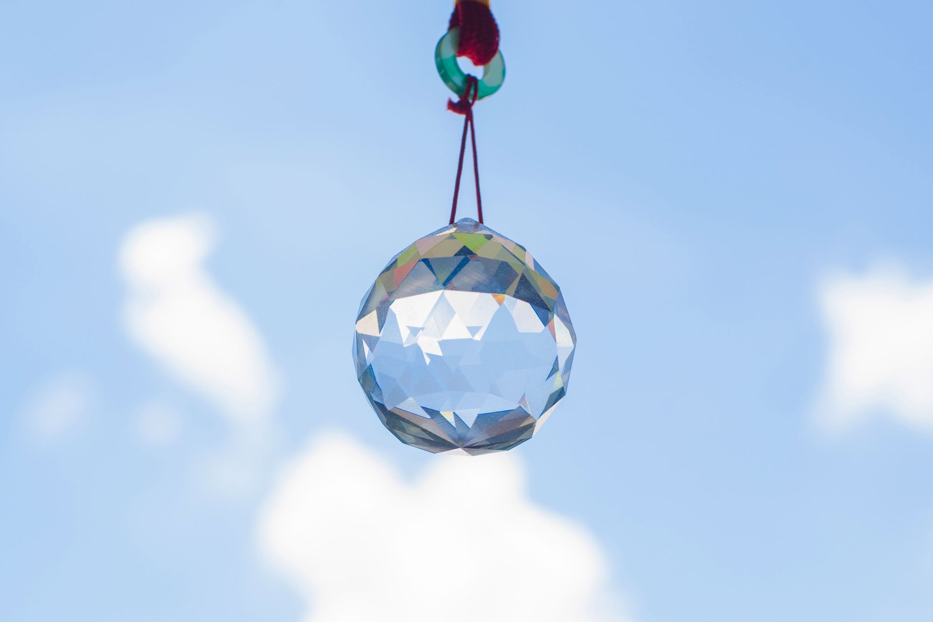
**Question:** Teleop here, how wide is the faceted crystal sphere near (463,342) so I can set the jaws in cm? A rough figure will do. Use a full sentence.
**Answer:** The real width of the faceted crystal sphere near (463,342) is roughly 4 centimeters.

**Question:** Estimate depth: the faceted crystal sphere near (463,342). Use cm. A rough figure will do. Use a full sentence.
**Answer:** The faceted crystal sphere near (463,342) lies at roughly 22 centimeters from the camera.

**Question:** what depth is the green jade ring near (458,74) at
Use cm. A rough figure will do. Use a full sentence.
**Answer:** The distance from the camera to the green jade ring near (458,74) comes out to 24 centimeters.

